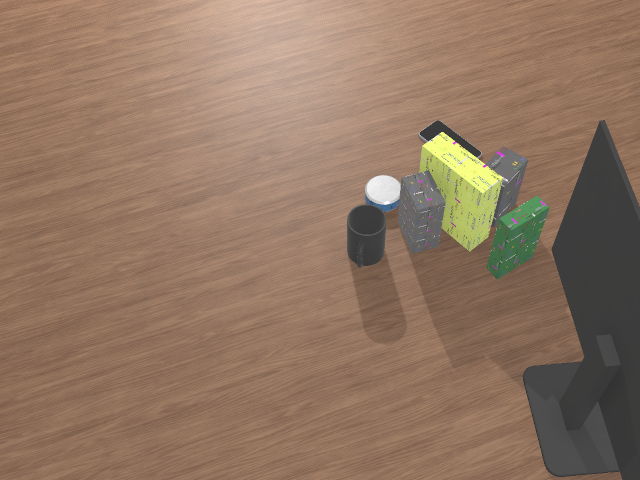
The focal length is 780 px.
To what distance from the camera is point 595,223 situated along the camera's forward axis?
4.287 feet

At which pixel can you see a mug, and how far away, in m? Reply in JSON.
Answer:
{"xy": [363, 244], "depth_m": 1.618}

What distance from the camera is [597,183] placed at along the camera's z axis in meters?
1.283

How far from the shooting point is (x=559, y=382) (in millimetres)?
1522

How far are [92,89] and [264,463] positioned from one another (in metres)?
1.109

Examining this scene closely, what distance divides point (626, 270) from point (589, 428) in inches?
16.10

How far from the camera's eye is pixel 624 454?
126.7 cm

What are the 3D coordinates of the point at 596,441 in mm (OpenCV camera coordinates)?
(512, 373, 1452)

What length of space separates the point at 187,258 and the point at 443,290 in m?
0.560

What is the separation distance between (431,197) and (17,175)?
0.993 metres

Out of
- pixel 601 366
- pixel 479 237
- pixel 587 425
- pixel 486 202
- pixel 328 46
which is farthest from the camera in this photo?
pixel 328 46

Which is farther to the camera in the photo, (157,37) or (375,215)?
(157,37)

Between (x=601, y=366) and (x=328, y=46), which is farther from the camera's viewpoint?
(x=328, y=46)

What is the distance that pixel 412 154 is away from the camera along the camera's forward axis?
1.881 metres

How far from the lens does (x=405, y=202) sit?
165.8cm

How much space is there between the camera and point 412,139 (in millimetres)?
1909

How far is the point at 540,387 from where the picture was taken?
4.977 feet

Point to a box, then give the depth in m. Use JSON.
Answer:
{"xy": [420, 211], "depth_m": 1.594}

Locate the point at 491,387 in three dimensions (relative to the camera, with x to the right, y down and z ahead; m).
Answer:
(0.334, 0.288, 1.530)
